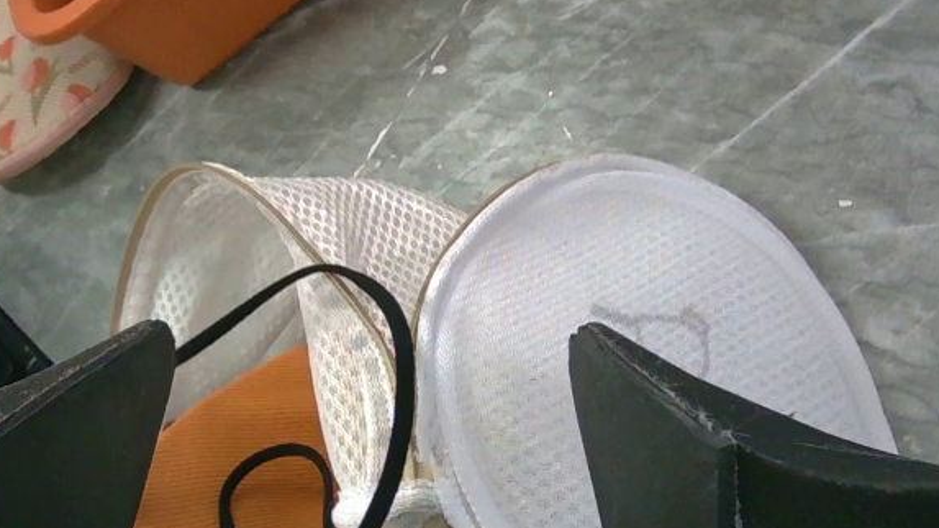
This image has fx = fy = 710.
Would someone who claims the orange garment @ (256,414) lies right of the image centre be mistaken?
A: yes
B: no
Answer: A
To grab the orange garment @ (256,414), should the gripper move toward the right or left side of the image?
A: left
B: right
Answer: A
